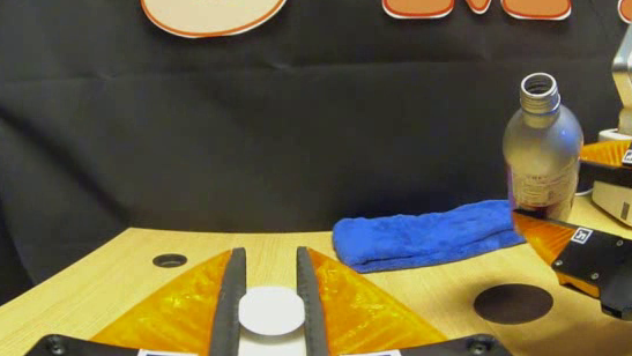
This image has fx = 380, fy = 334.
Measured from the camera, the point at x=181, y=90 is 579 millimetres away.
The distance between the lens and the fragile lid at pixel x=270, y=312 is 109 millimetres.
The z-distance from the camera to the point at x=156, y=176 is 638 millimetres.
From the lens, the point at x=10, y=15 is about 455 millimetres away.
